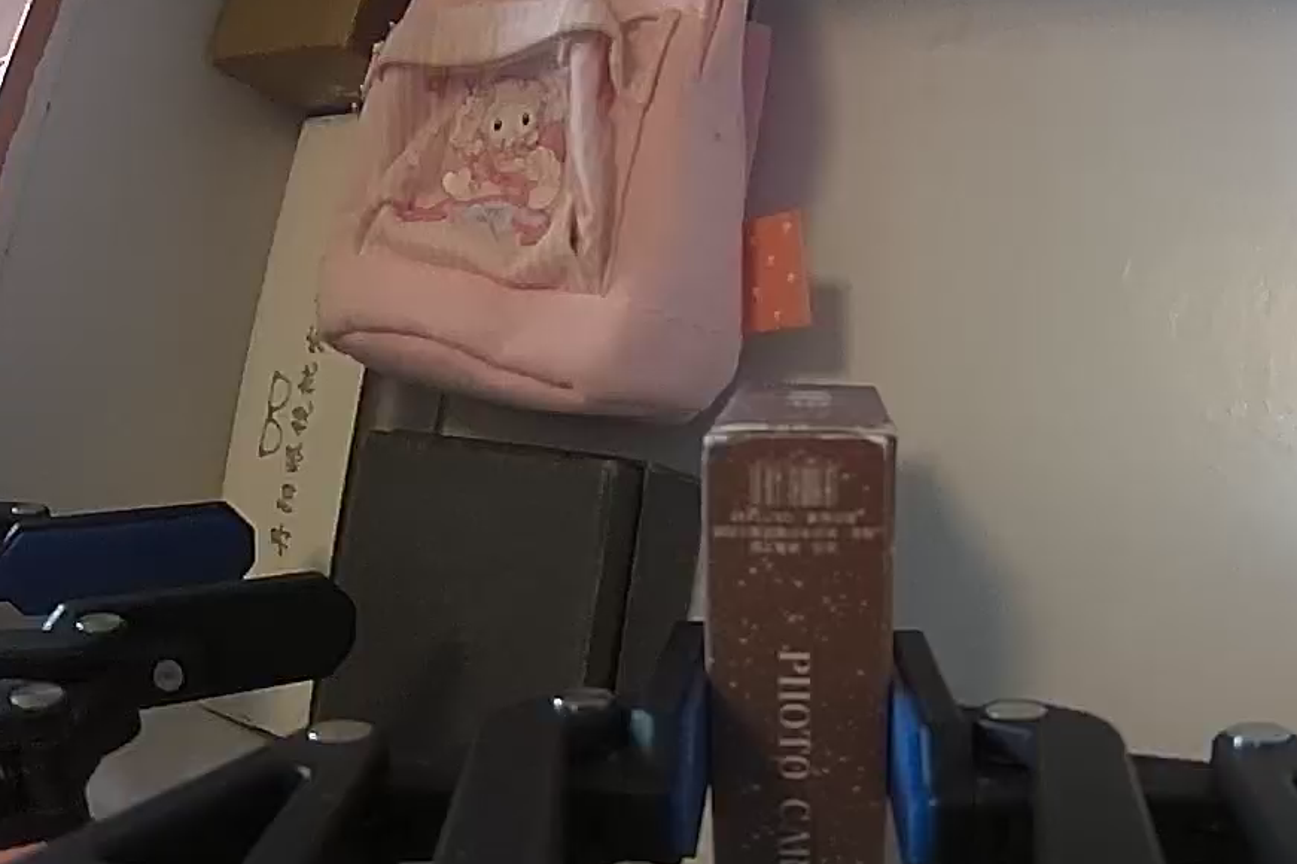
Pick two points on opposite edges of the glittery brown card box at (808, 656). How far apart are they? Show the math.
Actual size ≈ 2.0 cm
Endpoints: (708, 656), (889, 656)
Apparent size = 889 − 708 = 181 px
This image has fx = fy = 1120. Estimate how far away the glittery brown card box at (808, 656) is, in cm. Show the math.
Depth = focal length × actual size / apparent size = 1120 × 2.0 / 181 = 12.4 cm
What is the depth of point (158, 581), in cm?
19.8
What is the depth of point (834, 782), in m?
0.120
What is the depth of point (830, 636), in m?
0.118
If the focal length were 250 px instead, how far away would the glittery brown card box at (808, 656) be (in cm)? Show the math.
Depth = focal length × actual size / apparent size = 250 × 2.0 / 181 = 2.8 cm
